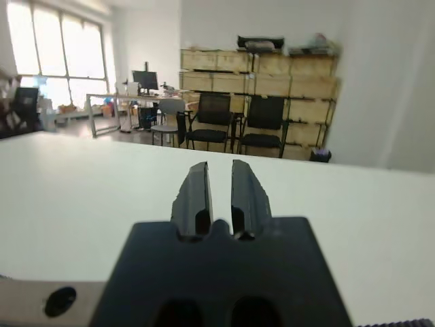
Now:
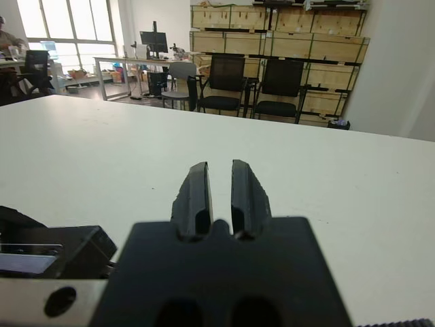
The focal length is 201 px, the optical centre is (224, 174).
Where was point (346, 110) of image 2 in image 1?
[327, 141]
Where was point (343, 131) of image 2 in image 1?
[324, 164]
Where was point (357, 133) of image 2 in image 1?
[336, 166]
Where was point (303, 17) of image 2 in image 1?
[282, 61]
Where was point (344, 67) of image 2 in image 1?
[321, 103]
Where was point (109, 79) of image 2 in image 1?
[99, 113]
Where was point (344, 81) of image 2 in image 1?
[322, 115]
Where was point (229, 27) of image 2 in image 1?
[215, 69]
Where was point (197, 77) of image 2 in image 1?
[186, 112]
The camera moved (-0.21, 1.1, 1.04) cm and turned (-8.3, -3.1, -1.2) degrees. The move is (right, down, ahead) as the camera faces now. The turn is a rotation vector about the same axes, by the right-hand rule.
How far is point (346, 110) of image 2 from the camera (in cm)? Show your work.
Match in image 1: (327, 141)
Lens distortion: small
With the camera's turn undone = (327, 141) rotated by (8.3, 3.1, 1.2) degrees = (346, 111)
Parallax in y = 111 - 110 = 1 px, too small to triangulate
Estimated depth ≈ 232.2 cm
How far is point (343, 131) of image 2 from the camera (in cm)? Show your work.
Match in image 1: (324, 164)
Lens distortion: small
With the camera's turn undone = (324, 164) rotated by (8.3, 3.1, 1.2) degrees = (340, 136)
Parallax in y = 136 - 131 = 5 px, too small to triangulate
Estimated depth ≈ 53.3 cm
